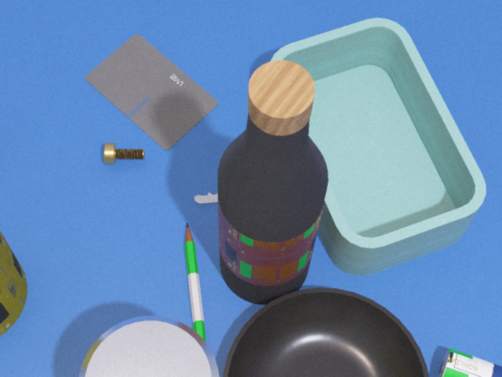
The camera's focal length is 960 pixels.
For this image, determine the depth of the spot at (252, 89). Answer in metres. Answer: 0.430 meters.
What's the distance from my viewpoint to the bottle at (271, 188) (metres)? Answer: 0.482 meters.
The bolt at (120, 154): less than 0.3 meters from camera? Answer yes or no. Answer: No.
